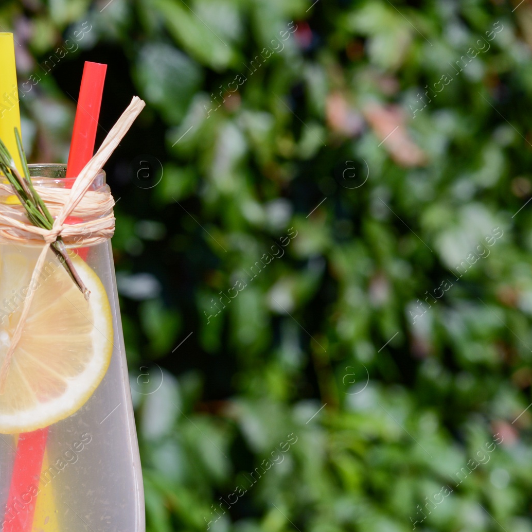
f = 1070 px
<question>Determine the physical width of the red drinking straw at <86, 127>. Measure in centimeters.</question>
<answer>Maybe 0.7 cm.</answer>
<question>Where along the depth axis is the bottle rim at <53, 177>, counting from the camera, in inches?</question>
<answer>15.1 in from the camera.</answer>
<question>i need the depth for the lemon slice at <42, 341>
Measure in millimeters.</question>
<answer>It's about 363 mm away.</answer>
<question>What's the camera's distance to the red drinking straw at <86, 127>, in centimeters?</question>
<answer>Approximately 36.9 cm.</answer>
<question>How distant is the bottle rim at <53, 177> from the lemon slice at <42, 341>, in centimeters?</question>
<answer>I'd say 6.1 cm.</answer>
